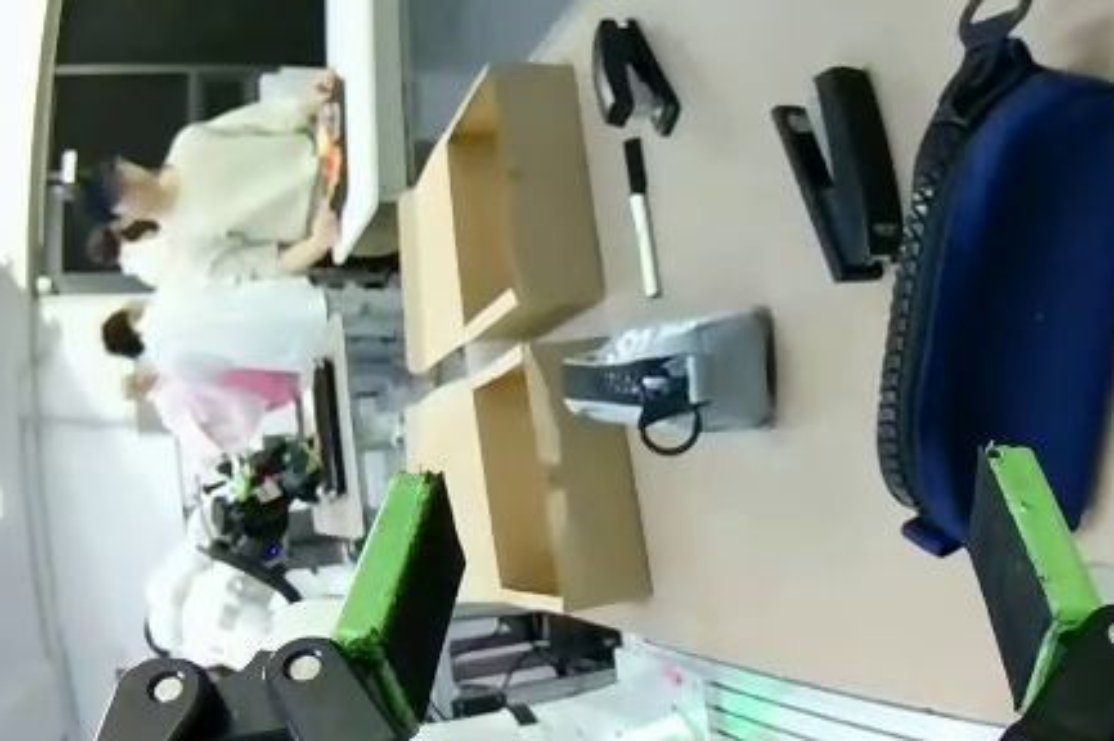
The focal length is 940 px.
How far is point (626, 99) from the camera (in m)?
0.755
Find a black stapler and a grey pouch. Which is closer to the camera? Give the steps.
Black stapler: at (852, 201), depth ≈ 50.7 cm
Grey pouch: at (675, 379), depth ≈ 58.9 cm
Comparison: 50.7 < 58.9
Answer: black stapler
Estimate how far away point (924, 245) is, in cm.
36.3
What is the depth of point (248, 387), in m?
4.173
